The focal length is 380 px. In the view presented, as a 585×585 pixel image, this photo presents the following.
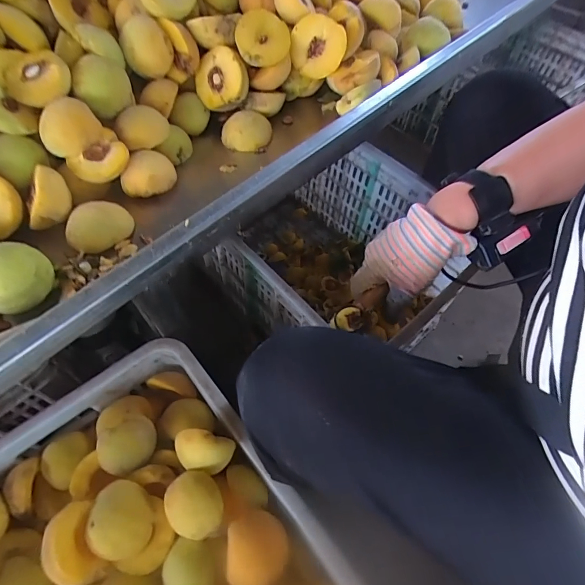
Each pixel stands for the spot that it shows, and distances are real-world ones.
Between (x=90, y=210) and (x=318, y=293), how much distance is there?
485mm

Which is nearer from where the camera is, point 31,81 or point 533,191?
point 533,191

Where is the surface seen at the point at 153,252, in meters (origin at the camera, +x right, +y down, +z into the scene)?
(-0.125, -0.036, 0.341)

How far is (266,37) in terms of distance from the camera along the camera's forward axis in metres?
0.471

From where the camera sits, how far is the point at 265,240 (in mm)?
902

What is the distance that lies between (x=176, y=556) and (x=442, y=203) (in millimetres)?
443

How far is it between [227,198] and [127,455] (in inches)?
12.01

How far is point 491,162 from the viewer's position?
0.388 m

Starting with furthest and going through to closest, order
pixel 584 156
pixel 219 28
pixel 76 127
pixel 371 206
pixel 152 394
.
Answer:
pixel 371 206 → pixel 152 394 → pixel 219 28 → pixel 76 127 → pixel 584 156

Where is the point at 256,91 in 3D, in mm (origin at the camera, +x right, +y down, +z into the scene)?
(-49, -272, 512)

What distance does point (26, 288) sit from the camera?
13.17 inches

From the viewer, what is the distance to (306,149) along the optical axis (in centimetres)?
42.1

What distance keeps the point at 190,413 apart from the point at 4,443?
0.203 m

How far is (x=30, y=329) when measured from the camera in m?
0.298

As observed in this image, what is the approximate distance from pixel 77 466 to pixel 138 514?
89 millimetres

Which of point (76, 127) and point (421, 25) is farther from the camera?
point (421, 25)

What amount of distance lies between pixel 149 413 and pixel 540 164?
1.728ft

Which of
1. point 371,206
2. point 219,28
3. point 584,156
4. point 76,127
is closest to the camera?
point 584,156

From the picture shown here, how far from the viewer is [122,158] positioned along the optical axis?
1.384 feet

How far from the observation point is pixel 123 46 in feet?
1.508

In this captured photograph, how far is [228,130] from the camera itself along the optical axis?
49.1 centimetres

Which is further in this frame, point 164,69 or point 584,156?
point 164,69

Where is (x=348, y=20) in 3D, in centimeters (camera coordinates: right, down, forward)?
(7.1, -34.4, 48.0)
